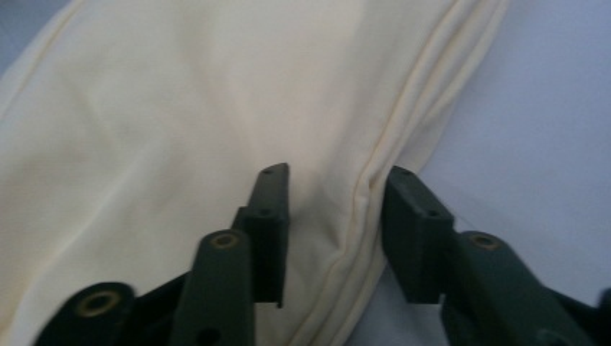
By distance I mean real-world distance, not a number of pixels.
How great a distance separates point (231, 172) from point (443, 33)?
0.085 meters

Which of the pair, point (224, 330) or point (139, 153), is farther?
point (139, 153)

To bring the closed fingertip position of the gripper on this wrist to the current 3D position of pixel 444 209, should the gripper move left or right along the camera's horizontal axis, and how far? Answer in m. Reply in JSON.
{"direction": "right", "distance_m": 0.023}

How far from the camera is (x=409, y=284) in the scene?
74 millimetres

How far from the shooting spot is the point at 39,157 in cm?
13.6

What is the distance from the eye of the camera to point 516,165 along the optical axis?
4.36 inches

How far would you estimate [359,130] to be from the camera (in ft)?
0.320

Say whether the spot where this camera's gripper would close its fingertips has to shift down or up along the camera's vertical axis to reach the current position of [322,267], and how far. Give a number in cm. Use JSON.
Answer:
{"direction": "down", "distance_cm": 2.1}

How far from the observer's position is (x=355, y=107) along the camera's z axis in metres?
0.101

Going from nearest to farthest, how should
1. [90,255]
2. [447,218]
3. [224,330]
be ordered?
[224,330] < [447,218] < [90,255]

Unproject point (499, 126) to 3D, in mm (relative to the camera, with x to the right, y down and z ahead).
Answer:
(73, -17, 116)

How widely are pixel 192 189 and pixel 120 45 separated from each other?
94 millimetres

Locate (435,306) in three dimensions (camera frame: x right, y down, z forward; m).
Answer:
(0.042, 0.043, 0.101)

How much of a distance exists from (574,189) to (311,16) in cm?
11.3

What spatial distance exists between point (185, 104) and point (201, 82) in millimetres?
12

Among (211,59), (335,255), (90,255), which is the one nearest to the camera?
(335,255)

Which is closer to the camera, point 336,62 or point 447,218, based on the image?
point 447,218

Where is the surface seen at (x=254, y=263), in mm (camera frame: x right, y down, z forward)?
(-12, 21, 73)

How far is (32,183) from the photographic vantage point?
5.20 inches

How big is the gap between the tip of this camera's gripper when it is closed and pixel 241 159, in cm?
3.4

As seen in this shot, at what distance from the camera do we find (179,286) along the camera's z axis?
6.7 cm

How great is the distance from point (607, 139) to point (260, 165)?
0.121 metres

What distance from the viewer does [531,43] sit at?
4.92 inches

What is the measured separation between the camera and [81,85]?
153mm

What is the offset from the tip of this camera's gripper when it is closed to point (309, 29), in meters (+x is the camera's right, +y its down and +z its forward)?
(-0.007, -0.062, 0.009)

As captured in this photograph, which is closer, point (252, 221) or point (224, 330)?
point (224, 330)

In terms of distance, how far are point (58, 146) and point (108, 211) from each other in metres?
0.050
